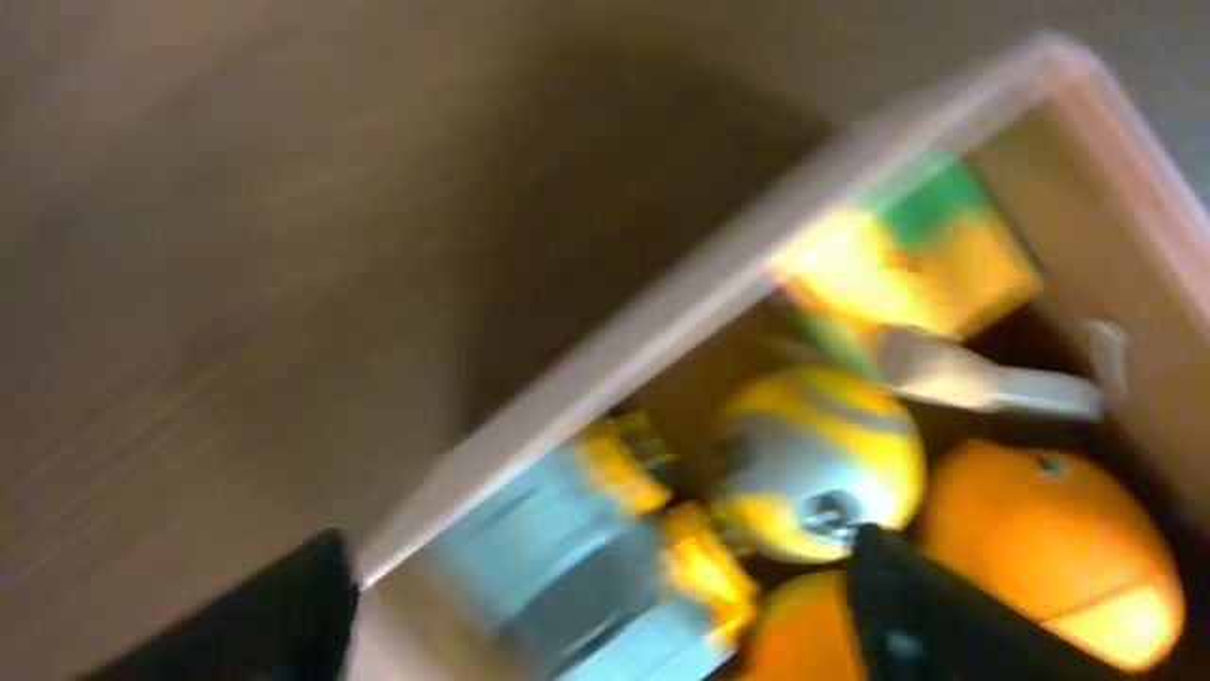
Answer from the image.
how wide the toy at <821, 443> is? Roughly 0.058 metres.
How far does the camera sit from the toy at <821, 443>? It's roughly 0.173 metres from the lens.
